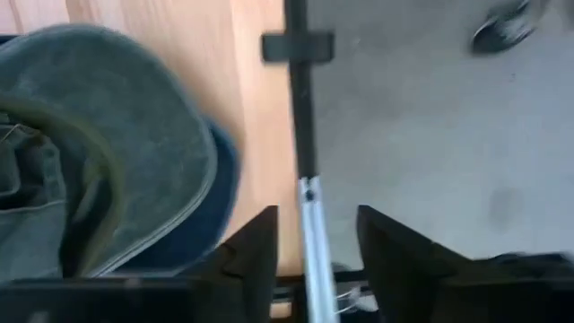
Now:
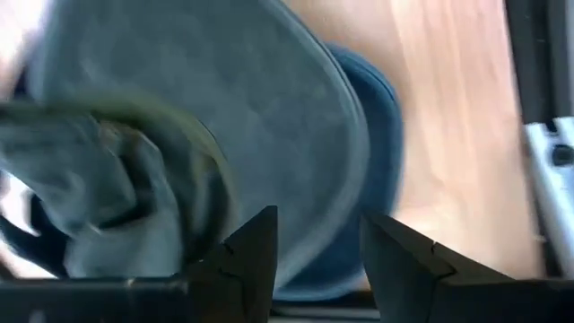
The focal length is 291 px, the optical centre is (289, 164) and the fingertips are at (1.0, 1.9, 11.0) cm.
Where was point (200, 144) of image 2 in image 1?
[98, 154]
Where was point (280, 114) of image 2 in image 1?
[166, 147]
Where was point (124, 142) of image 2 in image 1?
[26, 139]
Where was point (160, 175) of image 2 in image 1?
[57, 172]
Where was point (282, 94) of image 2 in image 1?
[170, 136]
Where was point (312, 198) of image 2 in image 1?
[180, 198]
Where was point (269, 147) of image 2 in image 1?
[156, 165]
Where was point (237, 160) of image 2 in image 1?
[131, 170]
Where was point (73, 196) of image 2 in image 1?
out of view
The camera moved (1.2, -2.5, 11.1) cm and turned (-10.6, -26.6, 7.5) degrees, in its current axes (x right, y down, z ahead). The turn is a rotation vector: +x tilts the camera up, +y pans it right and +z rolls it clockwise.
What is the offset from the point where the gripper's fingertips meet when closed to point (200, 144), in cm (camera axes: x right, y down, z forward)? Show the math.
Same point in image 1: (98, 154)
Lens distortion: small
Corrected for the turn = (98, 154) rotated by (10.6, 26.6, -7.5) degrees = (250, 118)
Disparity in x = 250 - 200 = 50 px
Pixels from centre = 250 - 289 = -39 px
Depth = (focal length * move right - pixels from centre * move ahead) / disparity = (291 * 1.2 - (-39) * 11.1) / 50 = (349.2 - (-432.9)) / 50 = 782.1 / 50 = 15.6 cm
Right of the camera = (x - centre x) * depth / focal length = (200 - 289) * 15.6 / 291 = -4.8 cm
Down from the camera = (y - centre y) * depth / focal length = (144 - 164) * 15.6 / 291 = -1.1 cm
From the fingertips = (right, down, depth) - fingertips = (-4.8, -1.1, 15.6) - (1.0, 1.9, 11.0) = (-5.8, -3.0, 4.6) cm
Between the fingers? no
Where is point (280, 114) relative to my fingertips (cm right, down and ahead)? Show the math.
Same point in image 1: (166, 147)
Lens distortion: small, but the shift is too small to rely on once the turn is undone
Depth by eye ~ 13.6 cm
Right of the camera = (x - centre x) * depth / focal length = (280 - 289) * 13.6 / 291 = -0.4 cm
Down from the camera = (y - centre y) * depth / focal length = (114 - 164) * 13.6 / 291 = -2.3 cm
From the fingertips = (right, down, depth) - fingertips = (-0.4, -2.3, 13.6) - (1.0, 1.9, 11.0) = (-1.4, -4.2, 2.6) cm
Between the fingers? no
